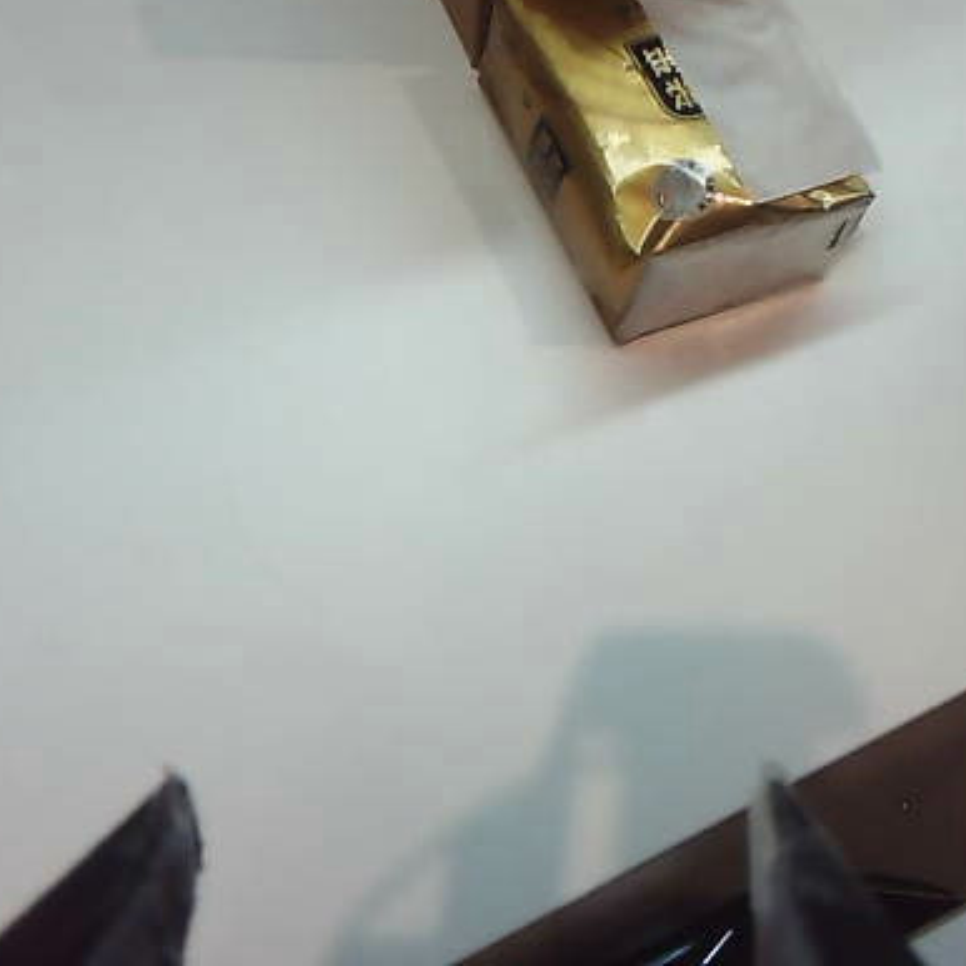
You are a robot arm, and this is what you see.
[request] Is the tissue pack located at <666, 228> to the gripper's left or to its right?
[reply] Right for the tissue pack located at <666, 228>.
[request] How far ahead along the tool axis is the tissue pack located at <666, 228> from the TCP?
[reply] Roughly 0.302 metres ahead of the tips.
